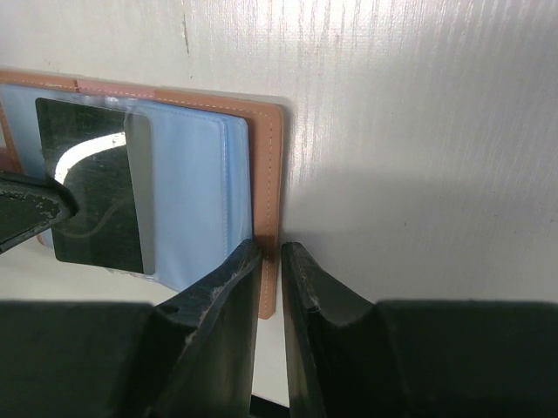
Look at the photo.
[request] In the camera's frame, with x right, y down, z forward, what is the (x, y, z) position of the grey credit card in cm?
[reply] [-8.8, -3.1, 15.5]
